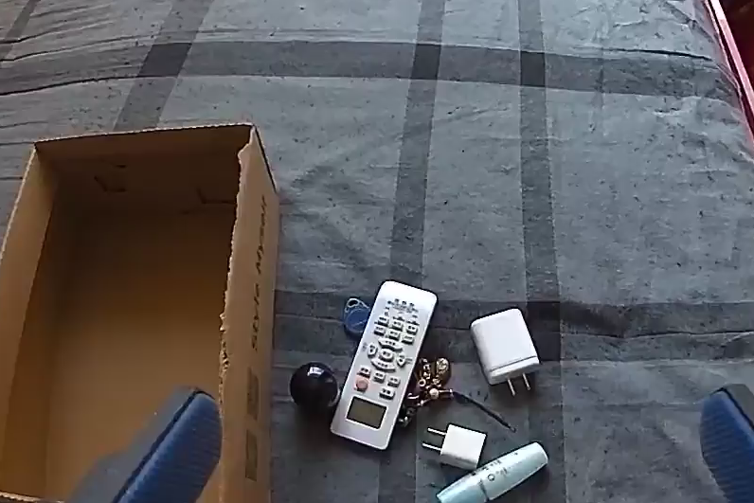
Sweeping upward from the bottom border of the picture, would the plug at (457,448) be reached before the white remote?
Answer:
yes
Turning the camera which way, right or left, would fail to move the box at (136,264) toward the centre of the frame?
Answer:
right
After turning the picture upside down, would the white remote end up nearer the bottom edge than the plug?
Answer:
yes
